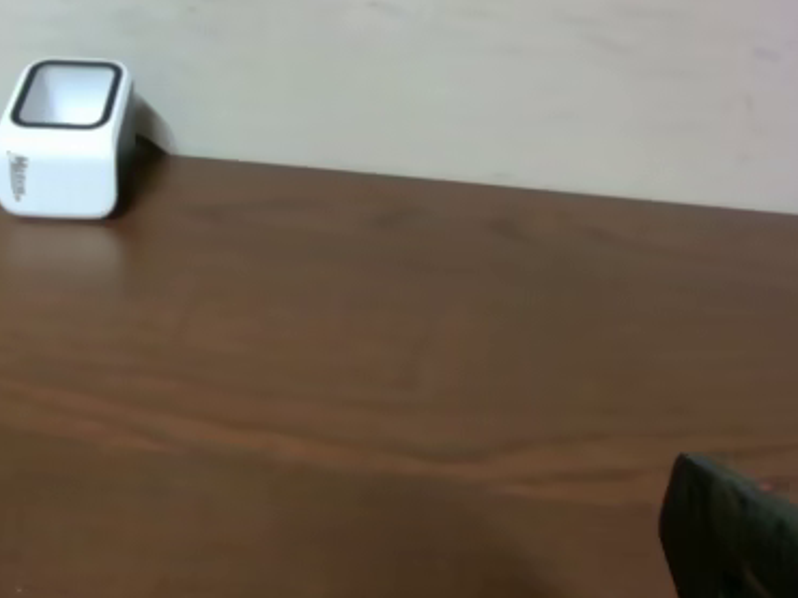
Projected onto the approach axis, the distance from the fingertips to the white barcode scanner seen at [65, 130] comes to 0.409 metres.
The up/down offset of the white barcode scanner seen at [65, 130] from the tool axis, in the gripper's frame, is 0.043 metres down.
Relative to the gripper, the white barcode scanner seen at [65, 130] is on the left.
